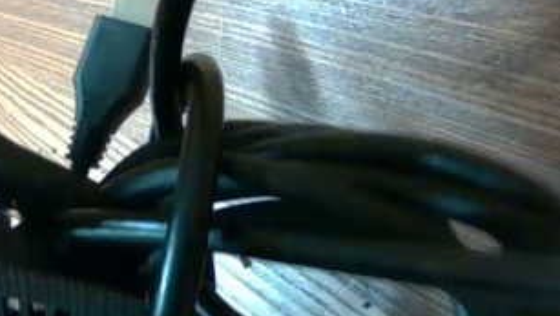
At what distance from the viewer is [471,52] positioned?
147 mm

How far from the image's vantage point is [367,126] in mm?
168

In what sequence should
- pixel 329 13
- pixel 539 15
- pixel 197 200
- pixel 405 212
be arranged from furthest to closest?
pixel 329 13 → pixel 539 15 → pixel 405 212 → pixel 197 200

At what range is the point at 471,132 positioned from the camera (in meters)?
0.150

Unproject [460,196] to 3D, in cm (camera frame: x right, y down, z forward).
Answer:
(3.1, 0.7, 11.3)

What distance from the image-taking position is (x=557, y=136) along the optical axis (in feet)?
0.455

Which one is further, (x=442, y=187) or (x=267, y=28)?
(x=267, y=28)

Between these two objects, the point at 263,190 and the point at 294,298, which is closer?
the point at 263,190

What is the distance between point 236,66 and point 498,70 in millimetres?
83

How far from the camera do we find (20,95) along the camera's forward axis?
1.007 feet

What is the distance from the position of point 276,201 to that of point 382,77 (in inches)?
2.67

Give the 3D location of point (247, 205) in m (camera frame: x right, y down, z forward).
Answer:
(-0.006, 0.008, 0.107)

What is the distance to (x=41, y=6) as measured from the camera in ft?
0.920

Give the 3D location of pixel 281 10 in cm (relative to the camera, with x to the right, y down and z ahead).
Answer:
(0.0, -4.5, 18.1)

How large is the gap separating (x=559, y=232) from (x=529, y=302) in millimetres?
18

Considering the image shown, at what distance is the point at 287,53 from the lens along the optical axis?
0.182 meters

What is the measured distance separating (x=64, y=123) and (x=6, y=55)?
73 millimetres

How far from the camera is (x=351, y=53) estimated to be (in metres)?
0.168

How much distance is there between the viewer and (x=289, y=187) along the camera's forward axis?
0.106 m

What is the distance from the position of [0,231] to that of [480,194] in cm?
8.5

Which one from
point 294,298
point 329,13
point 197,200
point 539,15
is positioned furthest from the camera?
point 294,298

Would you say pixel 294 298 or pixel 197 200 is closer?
pixel 197 200
